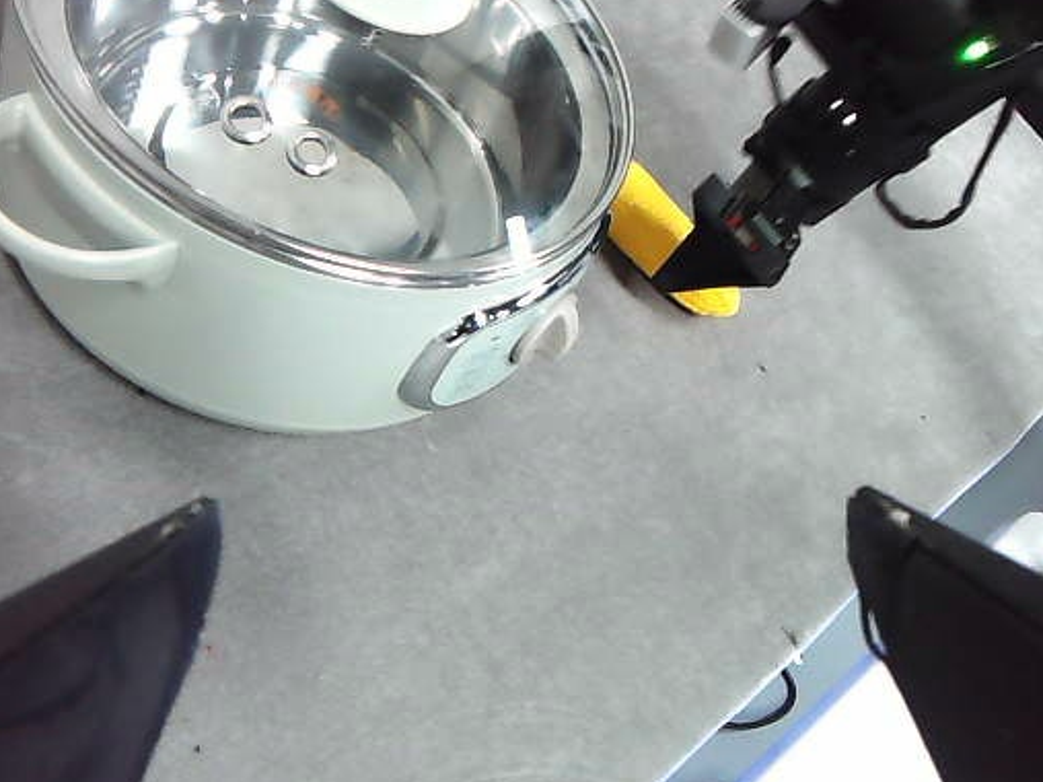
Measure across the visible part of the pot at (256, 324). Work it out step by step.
Physical span ≈ 22.3 cm
Opposite edges: (1, 61), (612, 202)
Apparent span = sqrt((612 - 1)^2 + (202 - 61)^2) = 627 px
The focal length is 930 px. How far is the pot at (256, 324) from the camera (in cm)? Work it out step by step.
Depth = focal length * physical span / apparent span = 930 * 22.3 / 627 = 33.1 cm
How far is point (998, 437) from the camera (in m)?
0.634
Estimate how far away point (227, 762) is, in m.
0.340
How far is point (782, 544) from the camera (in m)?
0.504
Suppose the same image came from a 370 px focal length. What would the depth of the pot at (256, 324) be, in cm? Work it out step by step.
Depth = focal length * physical span / apparent span = 370 * 22.3 / 627 = 13.2 cm
